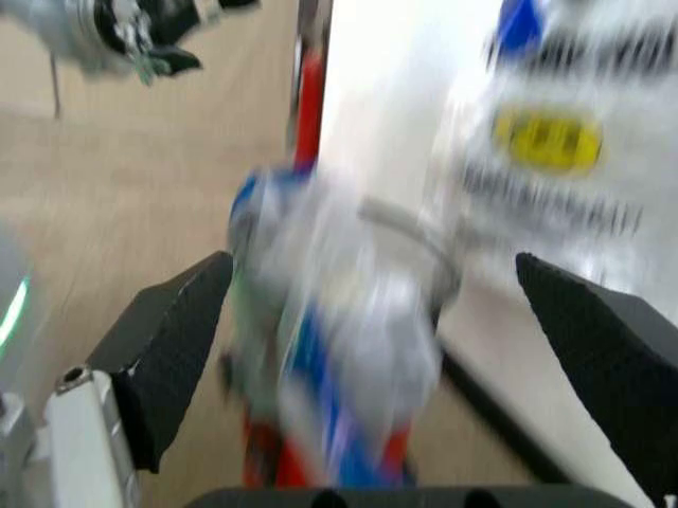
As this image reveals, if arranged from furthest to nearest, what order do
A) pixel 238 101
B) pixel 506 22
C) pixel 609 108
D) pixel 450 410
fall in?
pixel 238 101
pixel 450 410
pixel 506 22
pixel 609 108

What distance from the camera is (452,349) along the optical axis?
2.068ft

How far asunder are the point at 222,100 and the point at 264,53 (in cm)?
34.9

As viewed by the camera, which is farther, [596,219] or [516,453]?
[516,453]

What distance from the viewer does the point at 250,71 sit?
2158mm

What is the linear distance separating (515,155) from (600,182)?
0.104 metres

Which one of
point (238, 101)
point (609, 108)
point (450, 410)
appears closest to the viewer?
point (609, 108)

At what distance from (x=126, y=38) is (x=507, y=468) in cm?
68.3

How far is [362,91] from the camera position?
0.898 m

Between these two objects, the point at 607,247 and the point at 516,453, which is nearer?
the point at 607,247

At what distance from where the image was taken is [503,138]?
48.4 centimetres

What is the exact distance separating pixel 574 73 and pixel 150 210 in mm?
1126

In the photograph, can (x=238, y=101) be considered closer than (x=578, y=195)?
No

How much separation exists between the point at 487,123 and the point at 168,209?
1015 mm

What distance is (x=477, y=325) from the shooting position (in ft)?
1.885

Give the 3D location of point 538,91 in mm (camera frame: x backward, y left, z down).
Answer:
(-455, -271, -167)

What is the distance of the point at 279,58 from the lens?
2198 millimetres

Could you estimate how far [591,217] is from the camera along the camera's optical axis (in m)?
0.410

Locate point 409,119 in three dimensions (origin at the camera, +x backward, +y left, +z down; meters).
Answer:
(-0.732, -0.157, -0.223)

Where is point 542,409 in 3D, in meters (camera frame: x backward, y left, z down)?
(-0.481, -0.292, 0.159)

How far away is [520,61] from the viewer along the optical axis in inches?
18.22

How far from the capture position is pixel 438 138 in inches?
22.95

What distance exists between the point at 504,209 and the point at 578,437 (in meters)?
0.243
